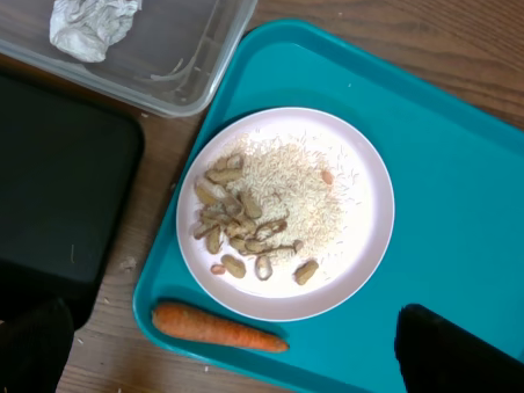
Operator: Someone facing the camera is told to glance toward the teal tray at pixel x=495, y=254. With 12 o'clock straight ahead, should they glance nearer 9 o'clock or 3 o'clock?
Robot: 9 o'clock
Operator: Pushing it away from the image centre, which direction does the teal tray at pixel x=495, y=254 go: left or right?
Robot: Right
